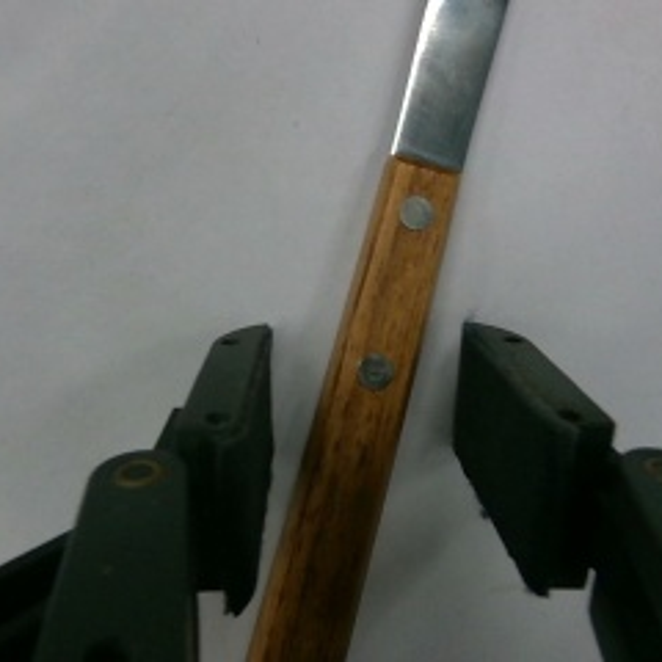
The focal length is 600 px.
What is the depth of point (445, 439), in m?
0.109
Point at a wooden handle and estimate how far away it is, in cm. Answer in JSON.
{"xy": [370, 398], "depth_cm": 10.2}
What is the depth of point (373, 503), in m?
0.103
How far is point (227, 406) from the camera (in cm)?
7.3
